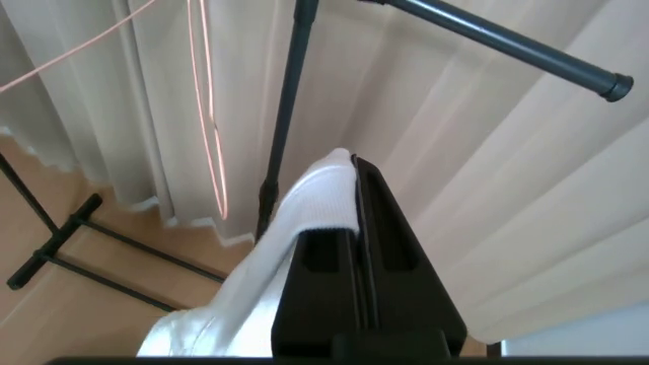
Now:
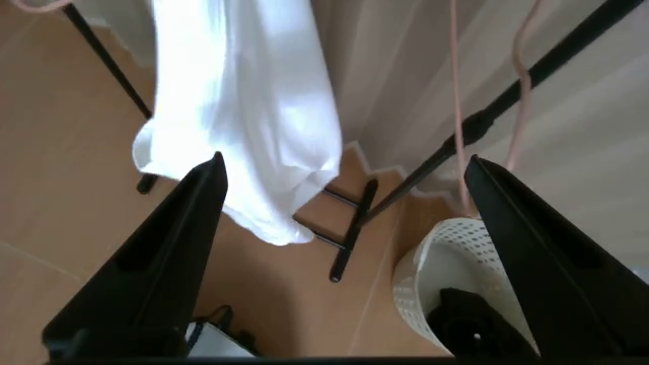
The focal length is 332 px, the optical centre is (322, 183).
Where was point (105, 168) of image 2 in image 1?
out of view
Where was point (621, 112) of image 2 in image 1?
[423, 184]
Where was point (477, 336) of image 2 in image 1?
out of view
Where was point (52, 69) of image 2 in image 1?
out of view
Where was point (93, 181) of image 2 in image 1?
out of view
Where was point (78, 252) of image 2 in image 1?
out of view
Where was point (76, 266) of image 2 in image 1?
out of view
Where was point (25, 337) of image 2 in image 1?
out of view
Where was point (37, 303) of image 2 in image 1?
out of view
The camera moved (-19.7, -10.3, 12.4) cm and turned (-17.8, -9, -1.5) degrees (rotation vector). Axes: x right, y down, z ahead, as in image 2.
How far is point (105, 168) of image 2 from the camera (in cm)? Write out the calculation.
Same point in image 1: out of view, so can't triangulate
Estimated depth ≈ 121.2 cm
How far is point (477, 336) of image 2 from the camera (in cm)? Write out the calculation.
Same point in image 1: out of view, so can't triangulate
Estimated depth ≈ 87.3 cm
